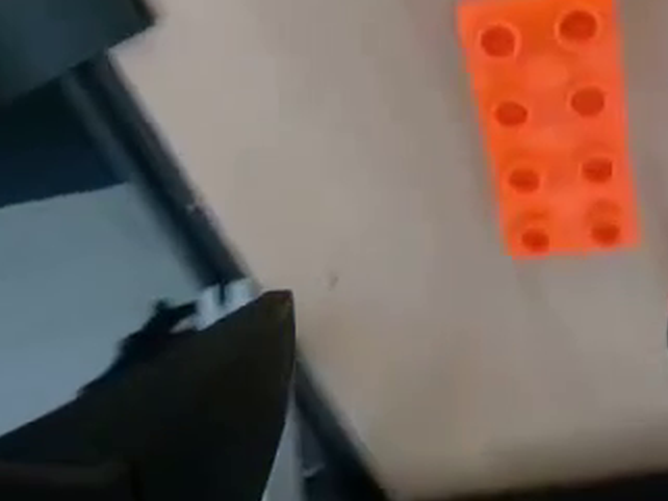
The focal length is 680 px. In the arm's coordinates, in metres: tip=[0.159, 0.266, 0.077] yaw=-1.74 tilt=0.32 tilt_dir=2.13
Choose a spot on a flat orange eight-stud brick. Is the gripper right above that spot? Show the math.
Flat orange eight-stud brick: at (550, 113)
Where the gripper would land: (519, 159)
Error right in the picture ≈ 0.006 m
Error up in the picture ≈ 0.011 m
Picture right, in the arm's axes = (cos(yaw), sin(yaw)) = (cos(-1.74), sin(-1.74)) = (-0.168, -0.986)
Picture up, in the arm's axes = (-sin(yaw), cos(yaw)) = (0.986, -0.168)
Move = error right · picture right + error up · picture up = 0.006 · (-0.168, -0.986) + 0.011 · (0.986, -0.168) = (0.010, -0.008) m
Goal = tip + move = (0.159, 0.266) + (0.010, -0.008) = (0.169, 0.258) m
Distance to move = √(0.010² + (-0.008)²) = 0.013 m
Lined up (within 0.02 m)? 0.013 < 0.02, so yes
